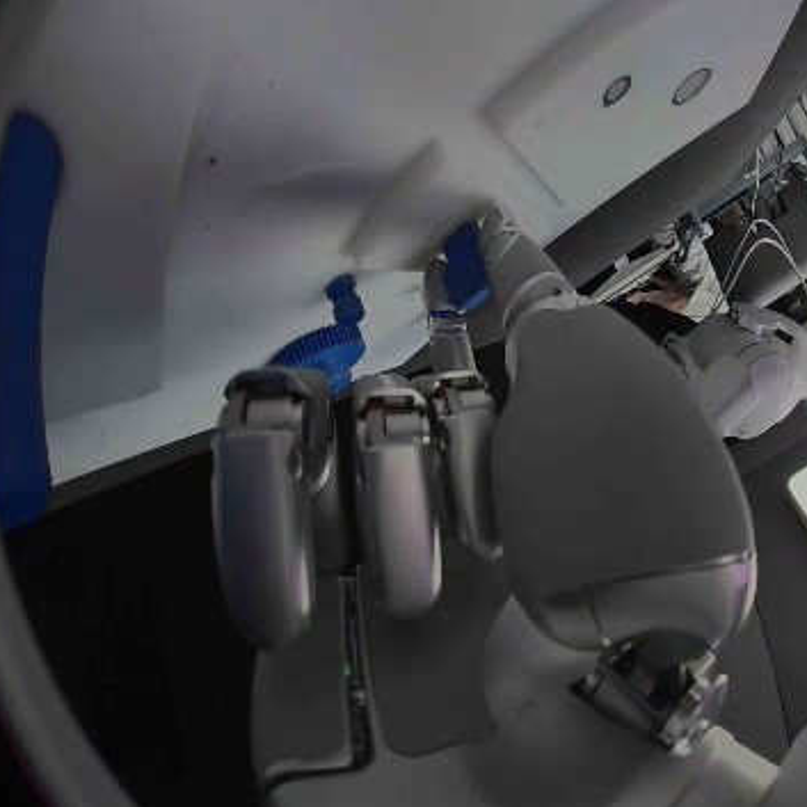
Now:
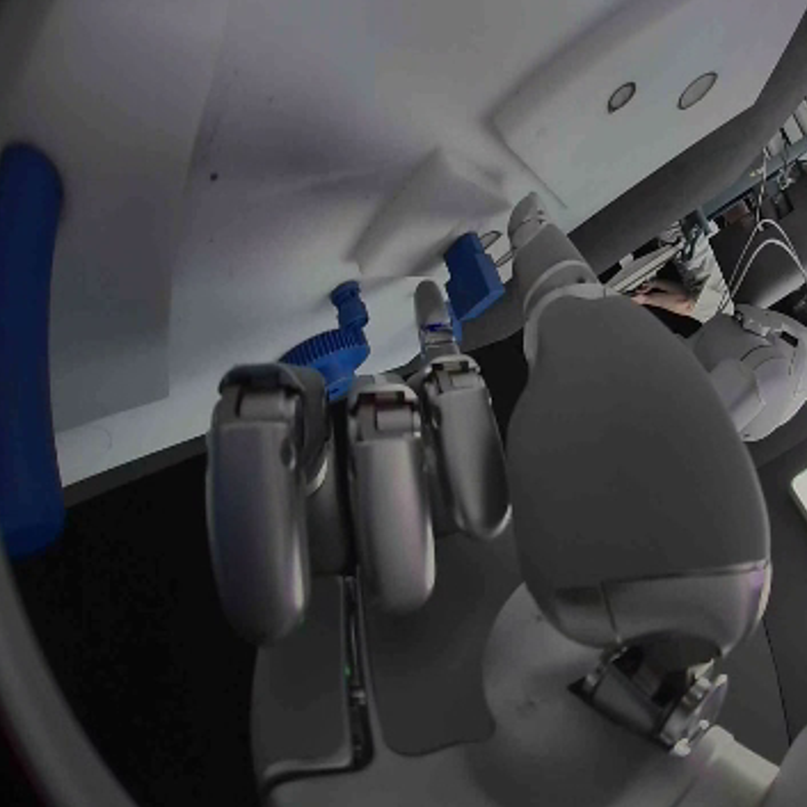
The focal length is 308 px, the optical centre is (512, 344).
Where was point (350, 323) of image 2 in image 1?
[346, 318]
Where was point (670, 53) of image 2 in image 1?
[665, 48]
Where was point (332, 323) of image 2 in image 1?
[328, 318]
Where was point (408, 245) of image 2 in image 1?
[404, 237]
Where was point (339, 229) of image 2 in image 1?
[336, 220]
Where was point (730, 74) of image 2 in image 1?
[724, 71]
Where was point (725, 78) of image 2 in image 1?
[719, 75]
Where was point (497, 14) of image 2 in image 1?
[495, 5]
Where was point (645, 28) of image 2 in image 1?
[640, 22]
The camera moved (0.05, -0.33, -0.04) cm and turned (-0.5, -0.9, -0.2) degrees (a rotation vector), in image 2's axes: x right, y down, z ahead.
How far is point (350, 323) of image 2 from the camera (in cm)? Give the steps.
Same point in image 1: (346, 318)
Lens distortion: too large to triangulate
Depth ~ 12.3 cm
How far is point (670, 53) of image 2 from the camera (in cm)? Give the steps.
Same point in image 1: (665, 48)
Lens distortion: too large to triangulate
Depth ~ 8.2 cm
